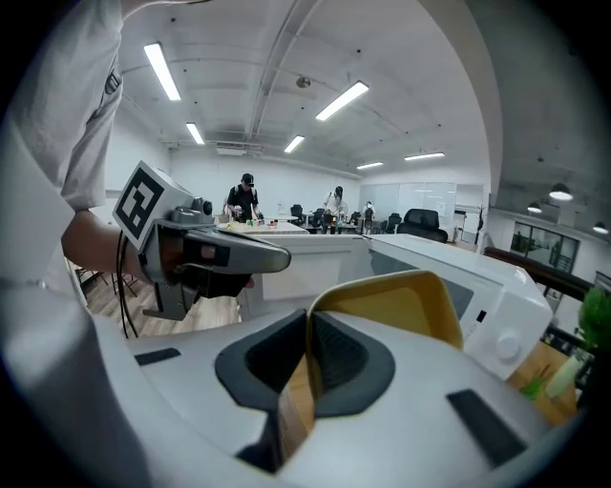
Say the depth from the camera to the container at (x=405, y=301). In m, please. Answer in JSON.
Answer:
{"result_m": 0.139}
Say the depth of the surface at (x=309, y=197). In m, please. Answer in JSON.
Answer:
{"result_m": 5.337}
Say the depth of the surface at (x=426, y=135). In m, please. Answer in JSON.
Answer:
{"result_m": 2.756}
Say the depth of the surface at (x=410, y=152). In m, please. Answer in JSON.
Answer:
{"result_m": 3.892}
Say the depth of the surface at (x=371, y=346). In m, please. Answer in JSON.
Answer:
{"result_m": 0.055}
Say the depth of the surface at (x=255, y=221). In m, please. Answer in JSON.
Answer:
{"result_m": 2.027}
